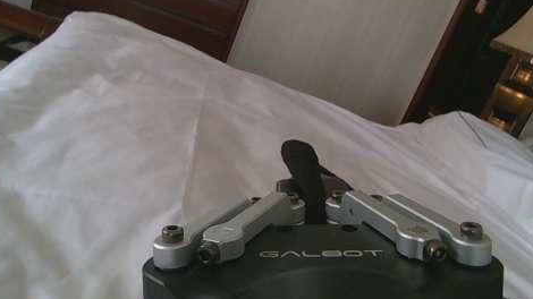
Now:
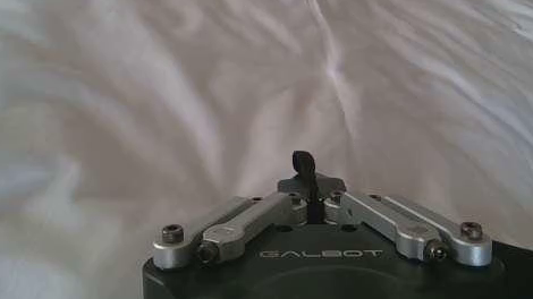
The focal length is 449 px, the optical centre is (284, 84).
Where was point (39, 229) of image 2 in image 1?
out of view
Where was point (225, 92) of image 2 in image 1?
out of view
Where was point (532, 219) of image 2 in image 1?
out of view
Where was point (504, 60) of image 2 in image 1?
out of view
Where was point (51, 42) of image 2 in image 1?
out of view
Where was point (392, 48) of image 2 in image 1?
out of view
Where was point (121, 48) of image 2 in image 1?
out of view
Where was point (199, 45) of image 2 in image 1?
out of view
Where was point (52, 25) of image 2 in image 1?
out of view
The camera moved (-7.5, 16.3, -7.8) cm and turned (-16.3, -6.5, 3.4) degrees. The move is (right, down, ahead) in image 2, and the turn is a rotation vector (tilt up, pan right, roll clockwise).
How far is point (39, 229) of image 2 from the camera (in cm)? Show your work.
In image 1: out of view, so can't triangulate
Depth by eye ≈ 18.7 cm
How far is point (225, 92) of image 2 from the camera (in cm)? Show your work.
In image 1: out of view, so can't triangulate
Depth by eye ≈ 31.7 cm
